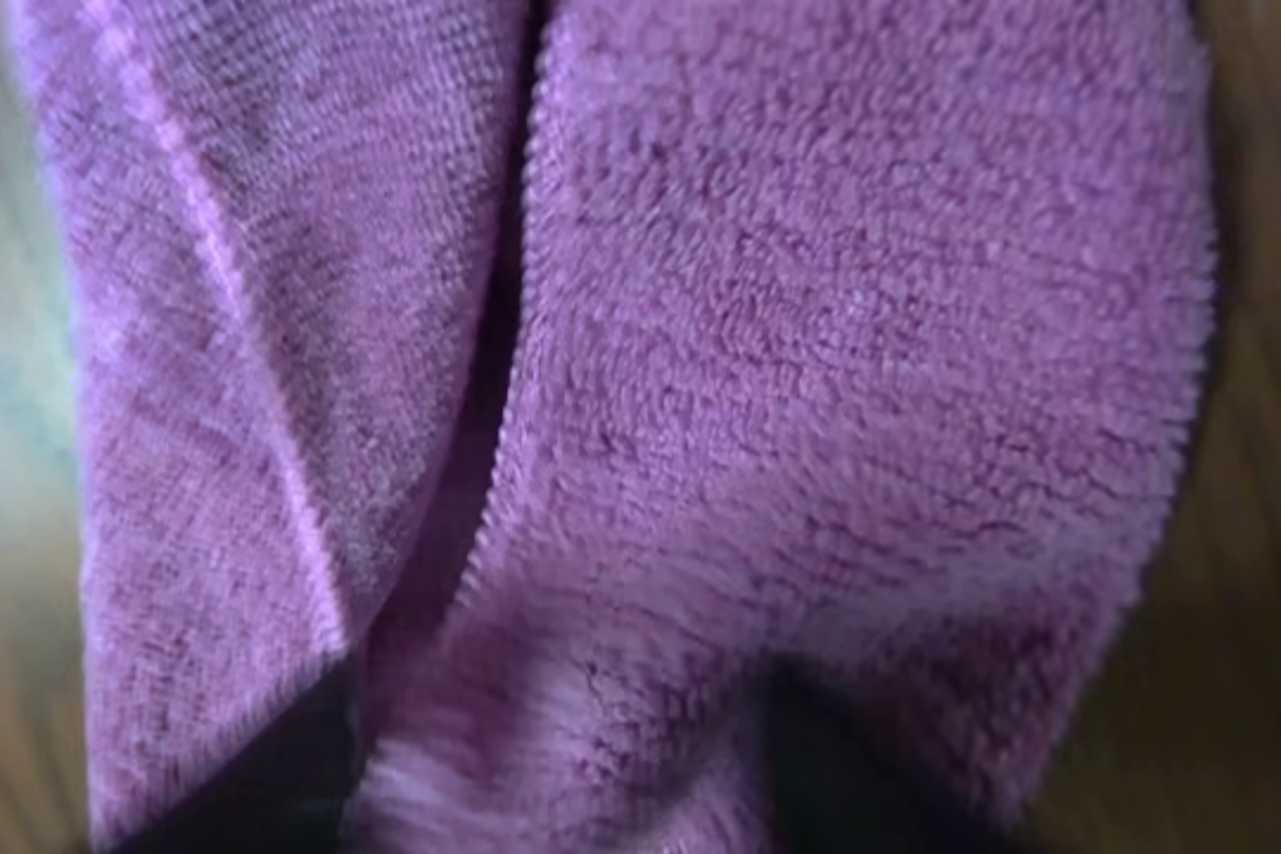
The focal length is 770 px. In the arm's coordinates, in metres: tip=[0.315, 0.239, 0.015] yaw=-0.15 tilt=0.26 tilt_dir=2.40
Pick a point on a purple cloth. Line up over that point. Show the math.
Purple cloth: at (867, 250)
Spot straight below the gripper: (559, 649)
Offset right in the picture: about 0.033 m
Offset up in the picture: about 0.055 m
Picture right, in the arm's axes = (cos(yaw), sin(yaw)) = (cos(-0.15), sin(-0.15)) = (0.989, -0.149)
Picture up, in the arm's axes = (-sin(yaw), cos(yaw)) = (0.149, 0.989)
Move = offset right * picture right + offset up * picture up = 0.033 * (0.989, -0.149) + 0.055 * (0.149, 0.989) = (0.041, 0.049) m
Goal = tip + move = (0.315, 0.239) + (0.041, 0.049) = (0.356, 0.288) m
Distance to move = sqrt(0.041^2 + 0.049^2) = 0.064 m
Lined up already (within 0.02 m)? 0.064 >= 0.02, so no
